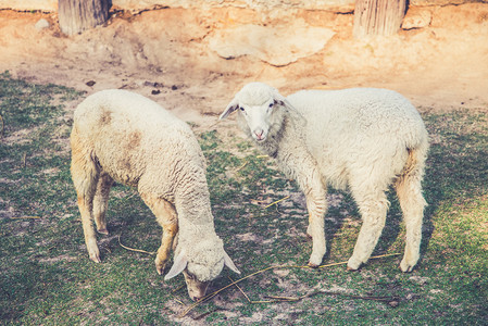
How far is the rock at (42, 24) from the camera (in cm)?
1132.8
